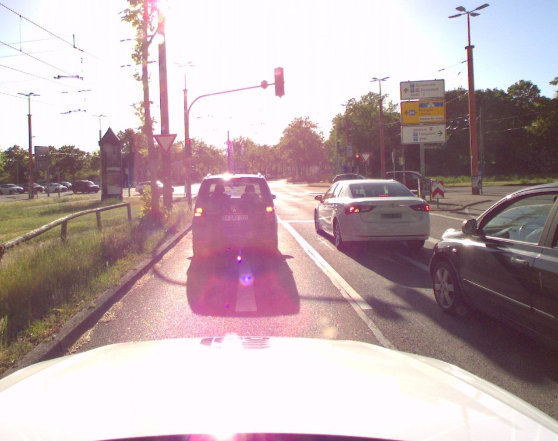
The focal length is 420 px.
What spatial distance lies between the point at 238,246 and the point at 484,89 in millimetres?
67831

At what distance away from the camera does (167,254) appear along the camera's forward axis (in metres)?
8.44

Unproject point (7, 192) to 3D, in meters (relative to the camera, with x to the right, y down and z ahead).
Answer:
(-44.44, -4.22, 64.19)

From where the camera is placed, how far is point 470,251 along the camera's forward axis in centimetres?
453

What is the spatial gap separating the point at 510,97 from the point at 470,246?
71074 millimetres

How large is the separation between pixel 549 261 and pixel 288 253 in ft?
18.5

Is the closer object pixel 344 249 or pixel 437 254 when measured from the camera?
pixel 437 254

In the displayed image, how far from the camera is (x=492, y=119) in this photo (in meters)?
63.1

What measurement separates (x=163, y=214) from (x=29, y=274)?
760 centimetres

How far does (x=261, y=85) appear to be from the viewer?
55.5 ft

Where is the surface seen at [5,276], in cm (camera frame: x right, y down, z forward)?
(-366, 76, 535)

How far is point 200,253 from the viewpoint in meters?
8.40

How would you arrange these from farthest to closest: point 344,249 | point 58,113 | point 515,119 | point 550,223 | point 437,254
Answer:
point 515,119 → point 58,113 → point 344,249 → point 437,254 → point 550,223

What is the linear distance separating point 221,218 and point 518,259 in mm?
5005

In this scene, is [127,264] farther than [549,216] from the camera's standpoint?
Yes

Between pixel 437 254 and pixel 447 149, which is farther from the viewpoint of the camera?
pixel 447 149

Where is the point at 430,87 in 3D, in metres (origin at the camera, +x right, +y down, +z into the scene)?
(7.67, -6.84, 22.52)

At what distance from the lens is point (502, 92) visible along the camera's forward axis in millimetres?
70465

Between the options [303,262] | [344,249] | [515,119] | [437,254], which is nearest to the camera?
[437,254]

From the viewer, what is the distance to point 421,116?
22.7m

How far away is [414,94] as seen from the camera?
22.6 metres

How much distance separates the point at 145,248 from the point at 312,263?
10.9 ft

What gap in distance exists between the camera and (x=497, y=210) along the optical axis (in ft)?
14.6
